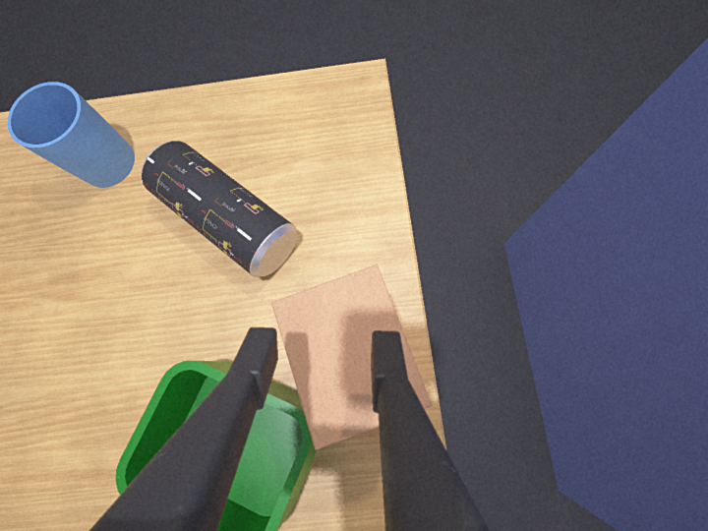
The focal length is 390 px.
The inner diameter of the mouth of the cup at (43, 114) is 0.054 meters.
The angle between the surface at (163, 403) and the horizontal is 89 deg.
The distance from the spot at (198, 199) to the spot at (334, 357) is 0.191 meters.
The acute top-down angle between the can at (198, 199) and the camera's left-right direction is 38 deg.
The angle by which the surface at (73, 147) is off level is 88 deg.
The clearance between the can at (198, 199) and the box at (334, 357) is 0.057 meters.
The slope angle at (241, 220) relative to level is 2 deg.
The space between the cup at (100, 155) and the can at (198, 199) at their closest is 0.043 meters.
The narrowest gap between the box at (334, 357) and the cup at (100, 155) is 0.233 meters.
